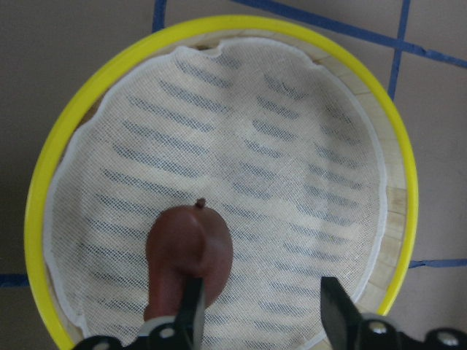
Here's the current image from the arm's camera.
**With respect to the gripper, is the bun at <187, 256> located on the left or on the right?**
I'd say left.

